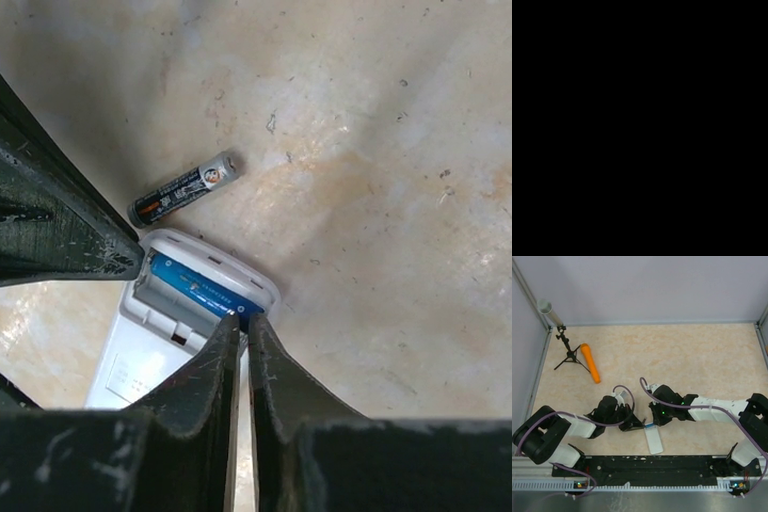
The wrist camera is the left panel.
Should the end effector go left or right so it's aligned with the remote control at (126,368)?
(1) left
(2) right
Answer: 1
